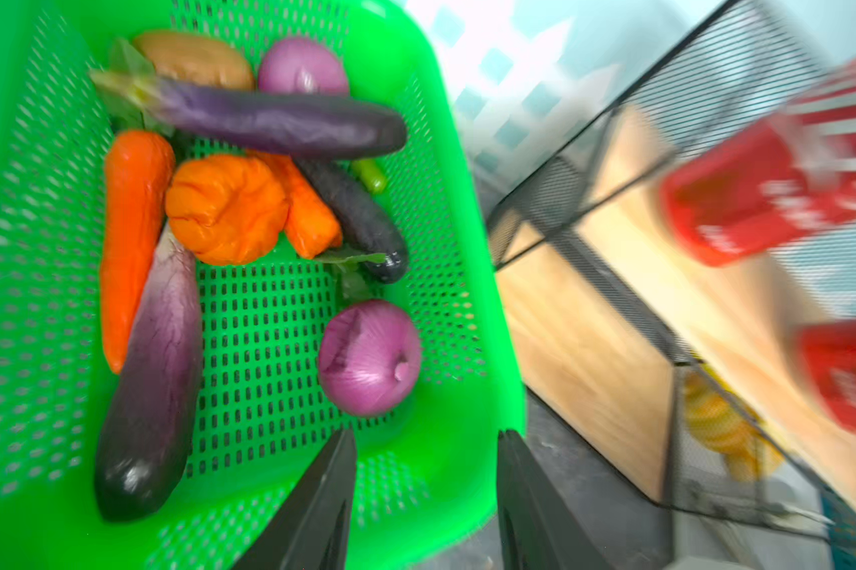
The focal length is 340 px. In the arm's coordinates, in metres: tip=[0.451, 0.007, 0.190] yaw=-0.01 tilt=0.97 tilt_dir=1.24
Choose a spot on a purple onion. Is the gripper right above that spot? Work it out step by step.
Purple onion: pixel (368, 360)
Going straight down, the gripper lands at: (313, 437)
Error right in the picture ≈ 0.019 m
Error up in the picture ≈ 0.042 m
Picture right, in the arm's axes = (cos(yaw), sin(yaw)) = (cos(-0.01), sin(-0.01)) = (1.000, -0.010)
Picture up, in the arm's axes = (-sin(yaw), cos(yaw)) = (0.010, 1.000)
Move = error right × picture right + error up × picture up = 0.019 × (1.000, -0.010) + 0.042 × (0.010, 1.000) = (0.019, 0.042) m
Target = tip + move = (0.451, 0.007) + (0.019, 0.042) = (0.470, 0.049) m
Length of the move = √(0.019² + 0.042²) = 0.046 m
Lined up (within 0.02 m)? 0.046 ≥ 0.02, so no
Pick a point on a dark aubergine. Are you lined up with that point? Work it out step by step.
Dark aubergine: pixel (372, 234)
Going straight down, the gripper lands at: (313, 437)
Error right in the picture ≈ 0.022 m
Error up in the picture ≈ 0.136 m
Picture right, in the arm's axes = (cos(yaw), sin(yaw)) = (cos(-0.01), sin(-0.01)) = (1.000, -0.010)
Picture up, in the arm's axes = (-sin(yaw), cos(yaw)) = (0.010, 1.000)
Move = error right × picture right + error up × picture up = 0.022 × (1.000, -0.010) + 0.136 × (0.010, 1.000) = (0.023, 0.136) m
Target = tip + move = (0.451, 0.007) + (0.023, 0.136) = (0.474, 0.143) m
Length of the move = √(0.023² + 0.136²) = 0.138 m
Lined up (within 0.02 m)? 0.138 ≥ 0.02, so no
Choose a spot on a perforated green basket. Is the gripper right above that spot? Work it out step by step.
Perforated green basket: pixel (23, 378)
Going straight down, the gripper lands at: (313, 437)
Error right in the picture ≈ -0.142 m
Error up in the picture ≈ 0.027 m
Picture right, in the arm's axes = (cos(yaw), sin(yaw)) = (cos(-0.01), sin(-0.01)) = (1.000, -0.010)
Picture up, in the arm's axes = (-sin(yaw), cos(yaw)) = (0.010, 1.000)
Move = error right × picture right + error up × picture up = -0.142 × (1.000, -0.010) + 0.027 × (0.010, 1.000) = (-0.142, 0.028) m
Target = tip + move = (0.451, 0.007) + (-0.142, 0.028) = (0.309, 0.035) m
Length of the move = √((-0.142)² + 0.028²) = 0.145 m
Lined up (within 0.02 m)? 0.145 ≥ 0.02, so no
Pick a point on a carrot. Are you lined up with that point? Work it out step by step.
Carrot: pixel (141, 161)
Going straight down, the gripper lands at: (313, 437)
Error right in the picture ≈ -0.135 m
Error up in the picture ≈ 0.154 m
Picture right, in the arm's axes = (cos(yaw), sin(yaw)) = (cos(-0.01), sin(-0.01)) = (1.000, -0.010)
Picture up, in the arm's axes = (-sin(yaw), cos(yaw)) = (0.010, 1.000)
Move = error right × picture right + error up × picture up = -0.135 × (1.000, -0.010) + 0.154 × (0.010, 1.000) = (-0.133, 0.155) m
Target = tip + move = (0.451, 0.007) + (-0.133, 0.155) = (0.318, 0.162) m
Length of the move = √((-0.133)² + 0.155²) = 0.204 m
Lined up (within 0.02 m)? 0.204 ≥ 0.02, so no
